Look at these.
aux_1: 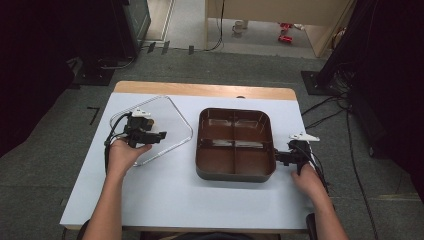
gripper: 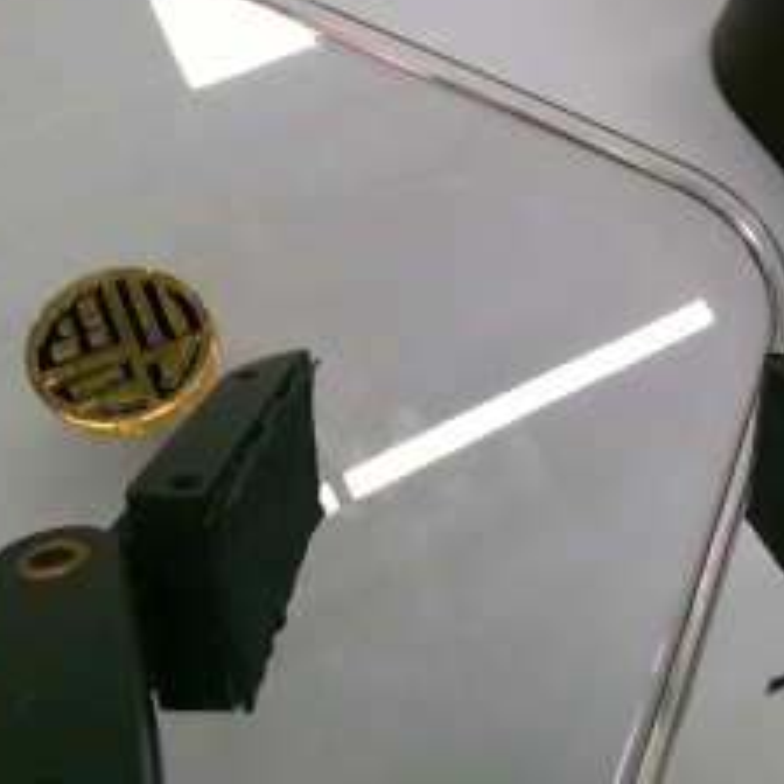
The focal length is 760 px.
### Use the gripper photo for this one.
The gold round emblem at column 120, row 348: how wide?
Edge to edge, the gold round emblem at column 120, row 348 spans 1.3 inches.

